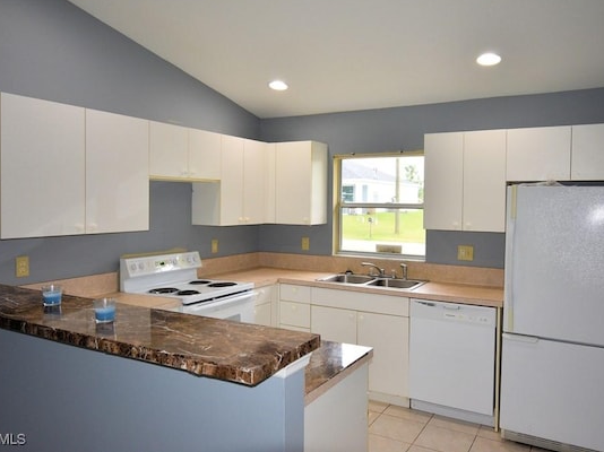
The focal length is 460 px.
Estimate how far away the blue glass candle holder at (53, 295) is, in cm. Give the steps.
Endpoints: (52, 284), (52, 306)
True span: about 9.2 cm
Span in the image = 306 - 284 = 22 px
Depth = focal length * true span / span in the image = 460 * 9.2 / 22 = 192.4 cm
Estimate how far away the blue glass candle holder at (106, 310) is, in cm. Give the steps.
Endpoints: (104, 298), (104, 323)
True span: about 9.2 cm
Span in the image = 323 - 298 = 25 px
Depth = focal length * true span / span in the image = 460 * 9.2 / 25 = 169.3 cm
